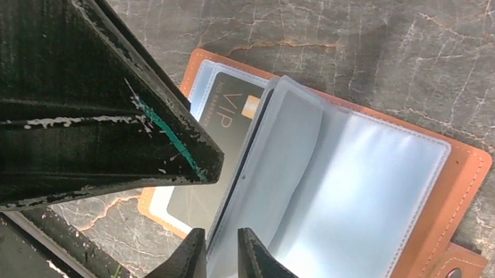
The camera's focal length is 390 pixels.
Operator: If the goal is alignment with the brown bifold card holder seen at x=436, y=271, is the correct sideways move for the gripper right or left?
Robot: right
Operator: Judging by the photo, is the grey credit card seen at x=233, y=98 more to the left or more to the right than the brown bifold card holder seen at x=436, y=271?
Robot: left
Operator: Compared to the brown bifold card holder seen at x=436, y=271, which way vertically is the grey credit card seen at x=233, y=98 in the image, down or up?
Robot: up
